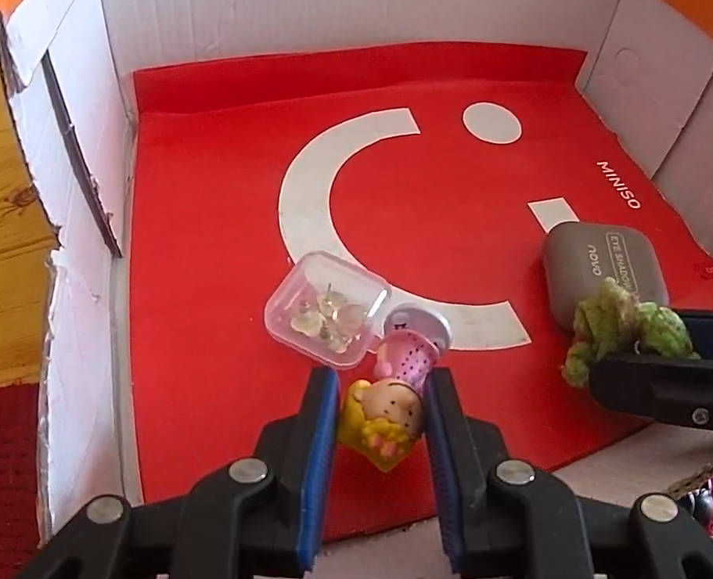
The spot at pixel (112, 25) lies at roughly 6.6 inches from the camera.
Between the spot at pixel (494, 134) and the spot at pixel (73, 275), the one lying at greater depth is the spot at pixel (494, 134).
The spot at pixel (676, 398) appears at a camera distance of 4.1 inches.
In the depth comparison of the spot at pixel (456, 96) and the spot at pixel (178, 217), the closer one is the spot at pixel (178, 217).
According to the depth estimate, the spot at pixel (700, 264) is 7.3 inches from the camera.
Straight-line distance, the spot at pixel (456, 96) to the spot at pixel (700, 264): 6.1 inches.
